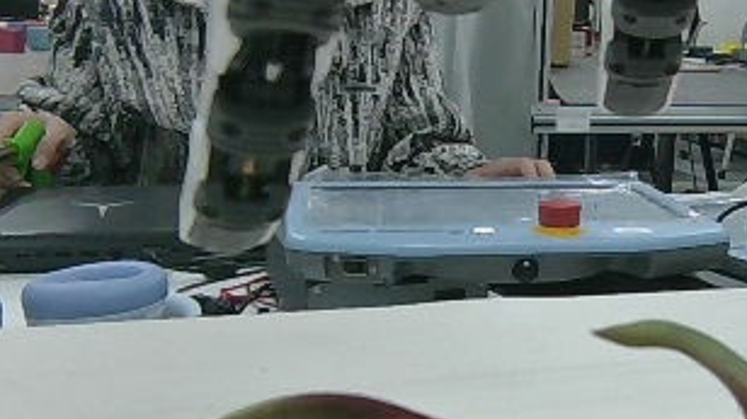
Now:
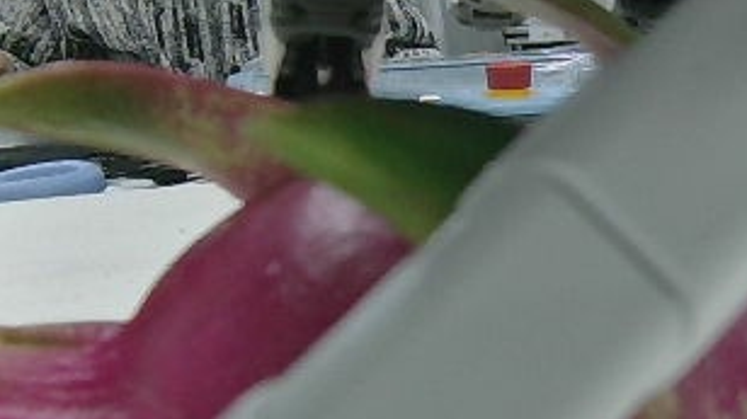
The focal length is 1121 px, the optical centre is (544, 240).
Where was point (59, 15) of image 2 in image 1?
[113, 90]
